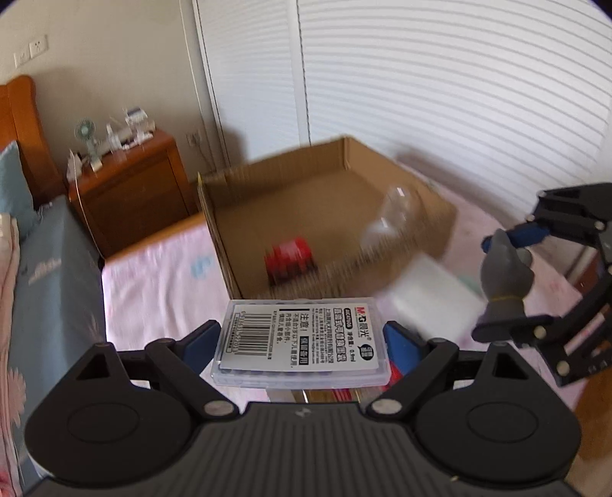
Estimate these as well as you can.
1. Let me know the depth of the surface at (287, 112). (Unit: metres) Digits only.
0.891
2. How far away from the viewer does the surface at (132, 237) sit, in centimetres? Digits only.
104.3
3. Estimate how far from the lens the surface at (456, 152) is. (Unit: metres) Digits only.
0.501
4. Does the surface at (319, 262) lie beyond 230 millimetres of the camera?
Yes
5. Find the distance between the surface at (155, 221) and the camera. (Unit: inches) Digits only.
42.9
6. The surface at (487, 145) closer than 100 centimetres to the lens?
Yes
